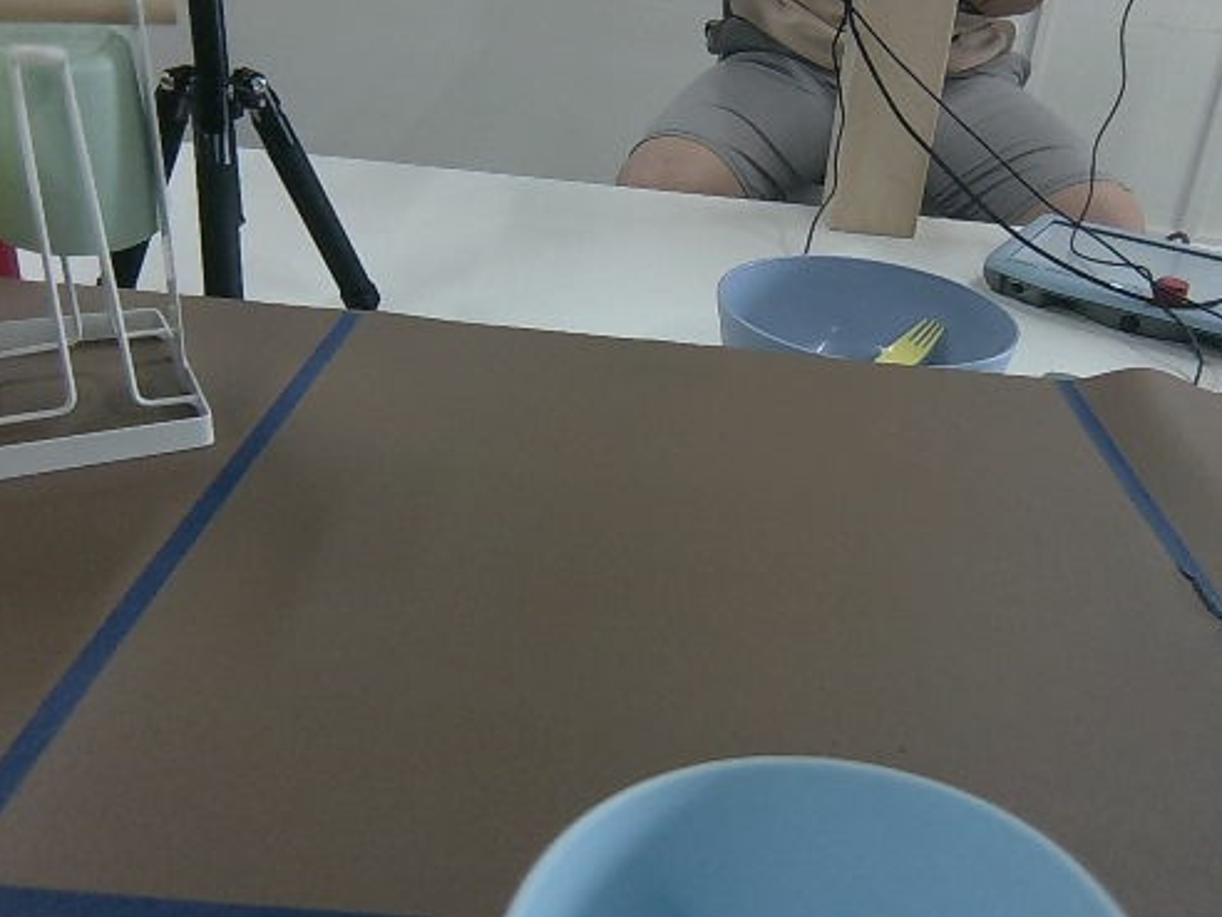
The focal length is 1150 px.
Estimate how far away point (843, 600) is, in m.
0.44
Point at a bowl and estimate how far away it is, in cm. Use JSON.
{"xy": [825, 306], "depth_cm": 81.9}
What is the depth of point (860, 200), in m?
1.21
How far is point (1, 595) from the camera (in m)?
0.39
